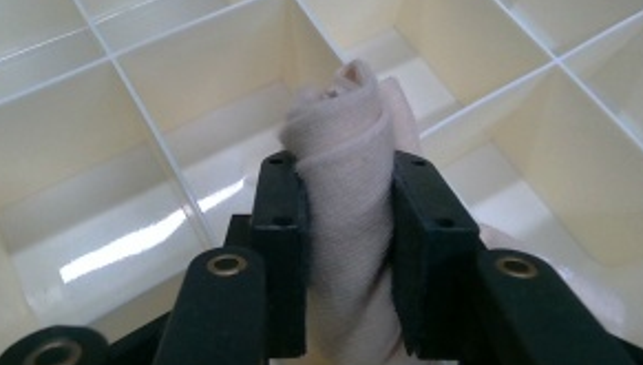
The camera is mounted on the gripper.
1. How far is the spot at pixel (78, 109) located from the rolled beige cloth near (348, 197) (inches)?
~3.9 in
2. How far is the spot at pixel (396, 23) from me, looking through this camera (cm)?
~20.3 cm
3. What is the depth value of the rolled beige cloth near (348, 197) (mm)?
~90 mm
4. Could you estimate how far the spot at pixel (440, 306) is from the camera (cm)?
~7.9 cm
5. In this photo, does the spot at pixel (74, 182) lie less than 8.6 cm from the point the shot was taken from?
no
